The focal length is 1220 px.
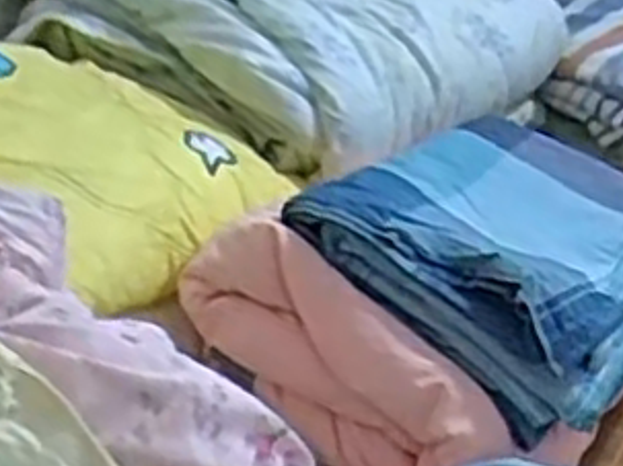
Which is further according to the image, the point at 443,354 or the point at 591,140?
the point at 591,140

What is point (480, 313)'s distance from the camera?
92.3 centimetres

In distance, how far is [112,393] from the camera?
611 mm

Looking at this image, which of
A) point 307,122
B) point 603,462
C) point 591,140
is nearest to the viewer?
point 603,462

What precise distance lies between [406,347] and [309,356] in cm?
7.8

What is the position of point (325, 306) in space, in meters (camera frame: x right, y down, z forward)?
(0.012, 0.056, 0.932)

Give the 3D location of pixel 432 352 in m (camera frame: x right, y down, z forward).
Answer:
(0.092, 0.090, 0.921)

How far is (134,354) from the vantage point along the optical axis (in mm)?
647

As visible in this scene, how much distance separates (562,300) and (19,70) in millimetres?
510

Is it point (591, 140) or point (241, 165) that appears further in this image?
point (591, 140)

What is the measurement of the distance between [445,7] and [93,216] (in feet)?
1.825

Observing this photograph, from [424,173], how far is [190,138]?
210 millimetres

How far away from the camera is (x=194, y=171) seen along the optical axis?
41.72 inches

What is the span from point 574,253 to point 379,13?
0.372m

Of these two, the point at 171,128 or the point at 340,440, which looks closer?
the point at 340,440

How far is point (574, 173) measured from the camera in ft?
3.831

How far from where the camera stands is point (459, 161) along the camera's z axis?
1144 mm

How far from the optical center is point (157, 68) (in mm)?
1205

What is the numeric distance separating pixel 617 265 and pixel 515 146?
182 mm

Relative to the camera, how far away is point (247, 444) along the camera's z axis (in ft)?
2.190

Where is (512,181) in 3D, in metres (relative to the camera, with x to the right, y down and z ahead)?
(0.192, -0.049, 1.149)

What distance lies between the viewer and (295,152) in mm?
1195

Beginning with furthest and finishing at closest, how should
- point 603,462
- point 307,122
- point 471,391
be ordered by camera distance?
point 307,122 > point 603,462 > point 471,391
